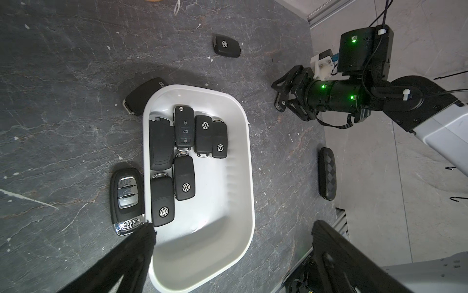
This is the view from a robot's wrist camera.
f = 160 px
lateral correction for the white storage box located at (249, 178) = right
lateral correction for the black car key located at (282, 103) = right
gripper advance needed to reach the white storage box located at (249, 178) = 16.2 centimeters
fingertips to the black car key located at (282, 103) along approach axis = 37.7 centimeters
